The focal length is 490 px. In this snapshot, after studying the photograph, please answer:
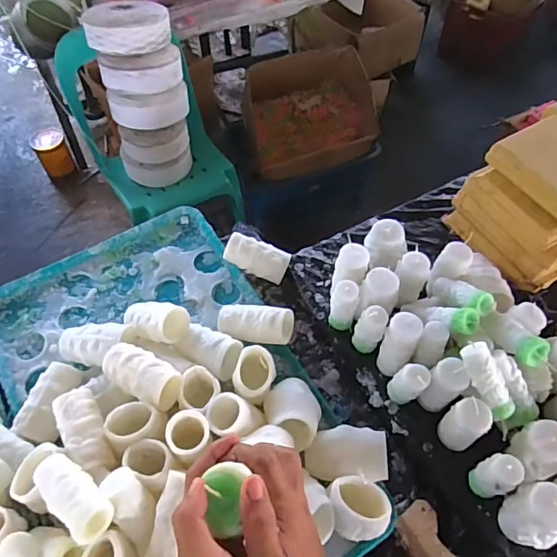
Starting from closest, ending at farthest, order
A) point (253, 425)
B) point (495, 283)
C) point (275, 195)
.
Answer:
point (253, 425), point (495, 283), point (275, 195)

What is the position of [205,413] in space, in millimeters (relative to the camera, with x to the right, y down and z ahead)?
(-102, 189, 680)

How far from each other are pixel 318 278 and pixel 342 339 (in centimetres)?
12.4

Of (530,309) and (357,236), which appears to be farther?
(357,236)

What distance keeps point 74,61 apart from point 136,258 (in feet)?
2.500

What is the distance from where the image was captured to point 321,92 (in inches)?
69.06

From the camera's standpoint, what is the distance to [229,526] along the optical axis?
35.8cm

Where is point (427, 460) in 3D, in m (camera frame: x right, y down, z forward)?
(0.216, 0.264, 0.701)

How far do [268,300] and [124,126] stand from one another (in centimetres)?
77.7

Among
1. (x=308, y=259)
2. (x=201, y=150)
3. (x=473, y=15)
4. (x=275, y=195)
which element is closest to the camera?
(x=308, y=259)

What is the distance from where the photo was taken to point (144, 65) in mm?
1258

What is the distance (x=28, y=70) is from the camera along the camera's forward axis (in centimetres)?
240.8

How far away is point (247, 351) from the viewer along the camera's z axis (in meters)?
0.722

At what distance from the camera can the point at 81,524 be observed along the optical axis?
558 millimetres

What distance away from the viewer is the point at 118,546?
1.910ft

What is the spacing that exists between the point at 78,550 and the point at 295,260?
54.3 centimetres

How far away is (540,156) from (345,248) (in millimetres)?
331

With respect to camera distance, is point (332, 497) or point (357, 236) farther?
point (357, 236)

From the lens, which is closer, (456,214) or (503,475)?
(503,475)

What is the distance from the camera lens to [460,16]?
7.362 ft

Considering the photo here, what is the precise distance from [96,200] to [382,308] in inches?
59.70

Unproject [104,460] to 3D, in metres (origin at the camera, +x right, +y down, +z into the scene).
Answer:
(-0.236, 0.247, 0.658)

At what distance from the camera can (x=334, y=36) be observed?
1832mm
